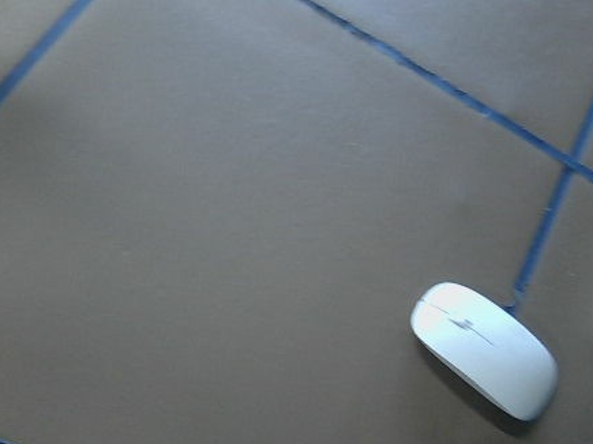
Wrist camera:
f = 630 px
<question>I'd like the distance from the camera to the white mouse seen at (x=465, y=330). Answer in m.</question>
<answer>around 0.432 m</answer>
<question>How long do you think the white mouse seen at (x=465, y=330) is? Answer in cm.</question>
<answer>around 11.2 cm</answer>
